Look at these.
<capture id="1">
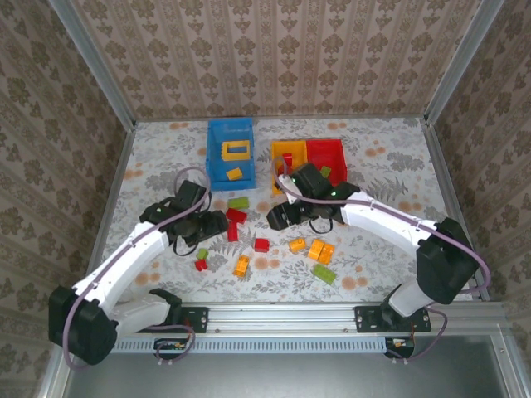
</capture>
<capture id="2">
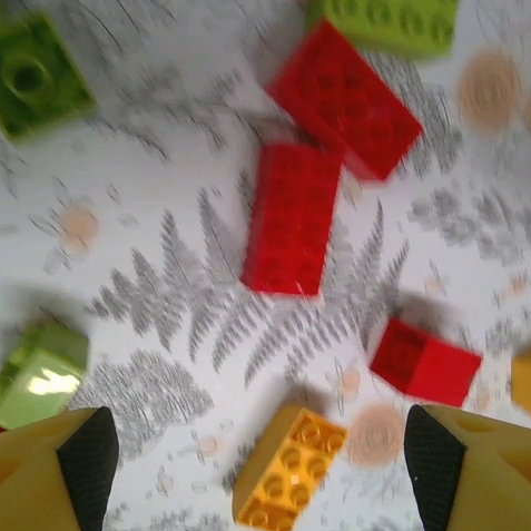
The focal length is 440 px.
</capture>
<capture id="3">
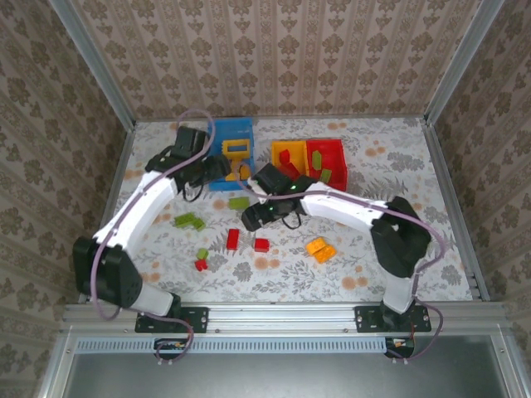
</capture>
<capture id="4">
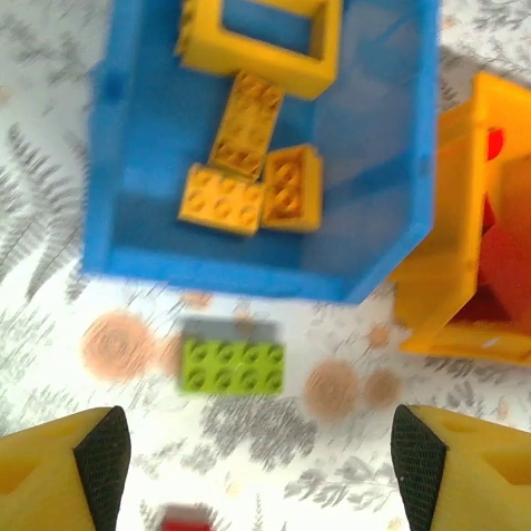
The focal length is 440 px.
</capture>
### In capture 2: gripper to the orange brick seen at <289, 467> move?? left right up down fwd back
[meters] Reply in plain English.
0.016 m to the right, 0.102 m down and 0.072 m forward to get there.

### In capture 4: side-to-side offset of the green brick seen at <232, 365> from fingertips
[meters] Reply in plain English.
I'd say 0.014 m to the left.

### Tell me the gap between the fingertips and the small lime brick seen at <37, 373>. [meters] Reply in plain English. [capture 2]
0.095 m.

